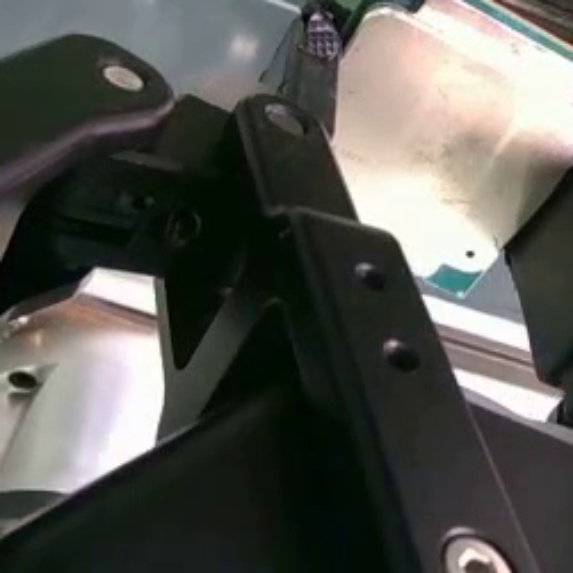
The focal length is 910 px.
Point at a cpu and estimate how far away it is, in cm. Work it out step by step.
Location: (439, 115)
Edge pixels: (338, 69), (550, 195)
Size in the image = √((550 - 338)² + (195 - 69)²) = 247 px
Actual size ≈ 4.2 cm
Depth = focal length · actual size / size in the image = 910 · 4.2 / 247 = 15.5 cm
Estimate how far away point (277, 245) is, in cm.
9.4
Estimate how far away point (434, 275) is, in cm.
16.5
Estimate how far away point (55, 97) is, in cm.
9.8
